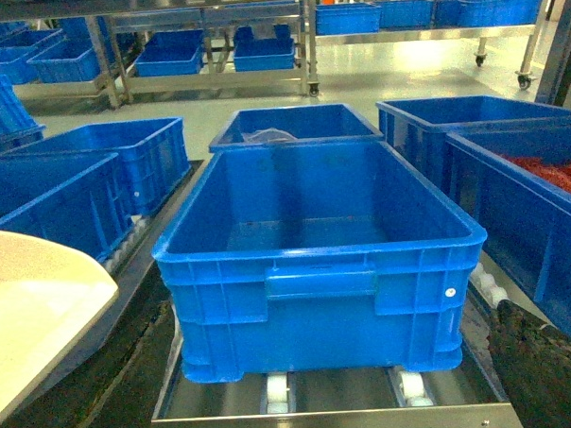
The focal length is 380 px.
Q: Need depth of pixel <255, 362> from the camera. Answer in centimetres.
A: 40.6 centimetres
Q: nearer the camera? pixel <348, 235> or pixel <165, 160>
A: pixel <348, 235>
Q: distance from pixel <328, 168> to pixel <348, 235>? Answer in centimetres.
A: 13.9 centimetres
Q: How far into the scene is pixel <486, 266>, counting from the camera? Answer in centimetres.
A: 61.9 centimetres
